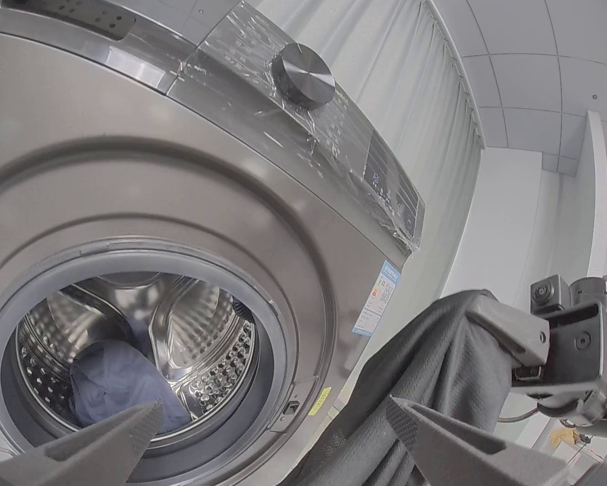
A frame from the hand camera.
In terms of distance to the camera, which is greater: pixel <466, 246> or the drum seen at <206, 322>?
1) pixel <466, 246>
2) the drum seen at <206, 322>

1

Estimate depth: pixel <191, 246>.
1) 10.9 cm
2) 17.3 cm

2

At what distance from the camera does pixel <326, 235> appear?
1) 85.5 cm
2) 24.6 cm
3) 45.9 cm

2

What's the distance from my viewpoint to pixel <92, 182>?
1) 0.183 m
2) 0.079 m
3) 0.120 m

3

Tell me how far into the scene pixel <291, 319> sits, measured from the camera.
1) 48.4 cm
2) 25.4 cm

2

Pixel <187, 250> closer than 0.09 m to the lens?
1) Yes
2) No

2

